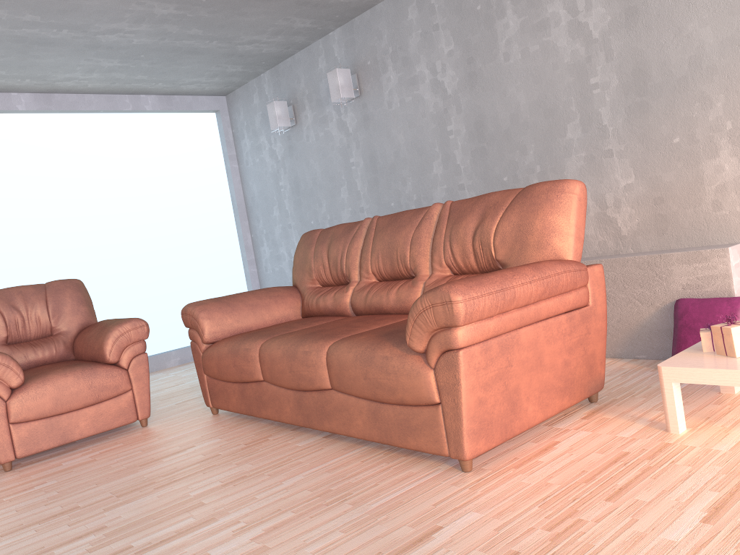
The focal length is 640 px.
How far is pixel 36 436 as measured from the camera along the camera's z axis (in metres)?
3.27

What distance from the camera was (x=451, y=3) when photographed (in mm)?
4051

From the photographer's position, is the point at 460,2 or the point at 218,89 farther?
the point at 218,89

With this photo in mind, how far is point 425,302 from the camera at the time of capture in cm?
216

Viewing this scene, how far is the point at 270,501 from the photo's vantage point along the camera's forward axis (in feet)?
7.32

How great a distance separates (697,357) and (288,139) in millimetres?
4139

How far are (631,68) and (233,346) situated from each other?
248cm

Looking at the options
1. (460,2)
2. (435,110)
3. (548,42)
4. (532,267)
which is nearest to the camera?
(532,267)

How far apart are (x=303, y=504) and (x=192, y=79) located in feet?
14.6

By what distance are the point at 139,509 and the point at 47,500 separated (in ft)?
1.87

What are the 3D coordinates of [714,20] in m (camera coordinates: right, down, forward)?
(1.58, -1.18, 2.93)

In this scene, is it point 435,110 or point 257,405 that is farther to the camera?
point 435,110

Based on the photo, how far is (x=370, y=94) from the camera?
15.6 feet

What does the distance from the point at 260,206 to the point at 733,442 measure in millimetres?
4831

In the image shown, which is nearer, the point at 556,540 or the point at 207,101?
the point at 556,540

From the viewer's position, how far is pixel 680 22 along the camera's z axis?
9.99 ft

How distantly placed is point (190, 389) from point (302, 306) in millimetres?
1282

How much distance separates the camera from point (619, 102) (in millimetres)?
3333

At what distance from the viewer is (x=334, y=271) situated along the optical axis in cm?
372

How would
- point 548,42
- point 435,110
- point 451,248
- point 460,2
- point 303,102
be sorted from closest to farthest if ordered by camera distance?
point 451,248
point 548,42
point 460,2
point 435,110
point 303,102

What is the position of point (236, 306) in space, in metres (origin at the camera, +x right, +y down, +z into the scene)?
(-0.77, 0.16, 3.69)

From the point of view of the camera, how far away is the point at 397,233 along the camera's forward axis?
10.8 feet

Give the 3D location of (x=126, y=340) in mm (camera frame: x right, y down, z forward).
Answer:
(-1363, 354, 3593)
